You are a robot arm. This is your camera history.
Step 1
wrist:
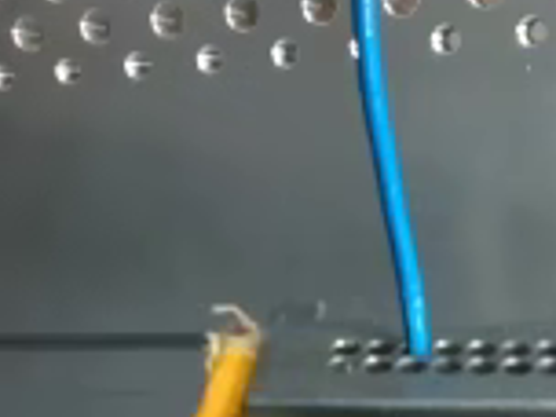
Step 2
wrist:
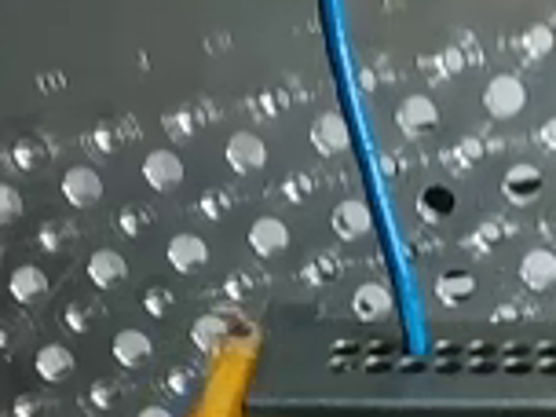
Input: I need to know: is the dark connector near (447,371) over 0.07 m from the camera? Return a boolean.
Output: true
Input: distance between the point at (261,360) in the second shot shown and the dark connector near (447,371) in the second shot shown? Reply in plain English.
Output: Best guess: 0.021 m.
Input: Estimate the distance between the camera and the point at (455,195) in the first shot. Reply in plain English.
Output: 0.257 m.
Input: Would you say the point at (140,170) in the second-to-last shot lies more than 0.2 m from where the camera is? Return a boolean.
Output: true
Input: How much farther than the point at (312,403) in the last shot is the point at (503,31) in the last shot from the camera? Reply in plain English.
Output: By about 0.128 m.
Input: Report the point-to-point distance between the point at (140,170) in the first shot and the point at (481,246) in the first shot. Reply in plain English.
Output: ~0.092 m
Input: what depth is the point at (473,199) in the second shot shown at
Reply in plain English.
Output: Looks like 0.251 m.
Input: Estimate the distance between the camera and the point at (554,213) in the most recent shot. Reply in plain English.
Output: The camera is 0.250 m from the point at (554,213) in the most recent shot.
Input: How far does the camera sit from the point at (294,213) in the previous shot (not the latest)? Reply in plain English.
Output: Around 0.275 m.
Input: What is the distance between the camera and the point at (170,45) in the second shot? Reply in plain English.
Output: That's 0.261 m.
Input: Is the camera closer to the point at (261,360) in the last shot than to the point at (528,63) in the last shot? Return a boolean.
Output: true
